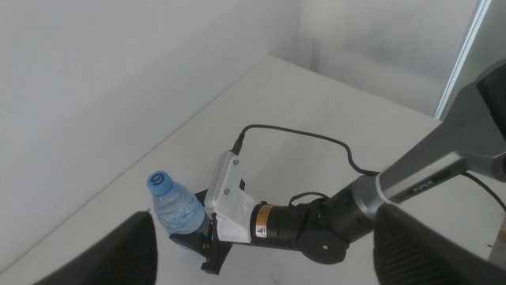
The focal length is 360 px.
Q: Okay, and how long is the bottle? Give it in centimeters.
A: 9.9
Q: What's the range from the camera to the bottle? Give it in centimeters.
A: 48.5
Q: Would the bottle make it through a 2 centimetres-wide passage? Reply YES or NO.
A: NO
